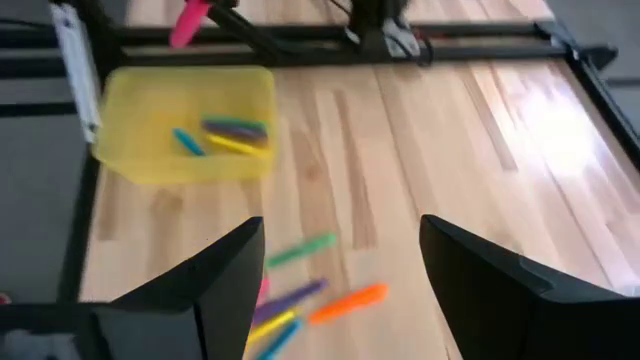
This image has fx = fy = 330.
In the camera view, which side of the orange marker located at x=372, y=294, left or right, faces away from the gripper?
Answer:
Right.
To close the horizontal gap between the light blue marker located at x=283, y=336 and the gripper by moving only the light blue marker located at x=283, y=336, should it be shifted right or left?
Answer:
Right.
